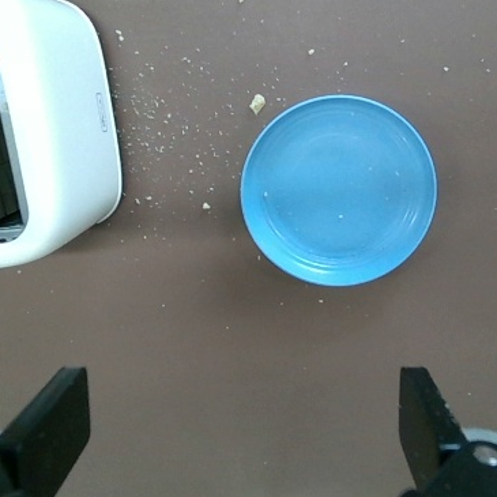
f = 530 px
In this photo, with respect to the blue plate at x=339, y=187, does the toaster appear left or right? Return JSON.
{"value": "left"}
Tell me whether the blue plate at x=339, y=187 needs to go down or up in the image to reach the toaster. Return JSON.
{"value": "up"}
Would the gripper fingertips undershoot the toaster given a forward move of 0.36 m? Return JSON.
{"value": false}
